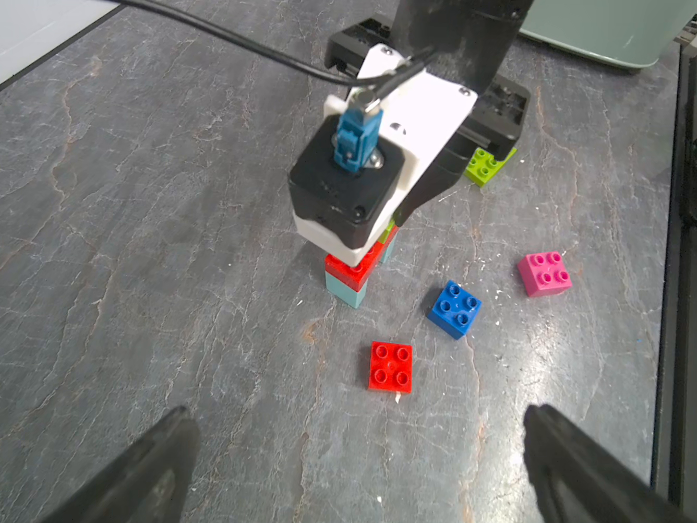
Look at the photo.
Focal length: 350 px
<question>If I poke the blue brick at pixel (455, 311) on its left side, will it slide toward the centre of the photo?</question>
<answer>no</answer>
<question>Which side of the blue brick at pixel (455, 311) would you tap to send it away from the middle of the picture, right or left?</question>
<answer>left</answer>
<question>Suppose a half-photo thumbnail must exclude the pink brick at pixel (545, 276). Which half, right or left, should it show?</question>
<answer>left</answer>
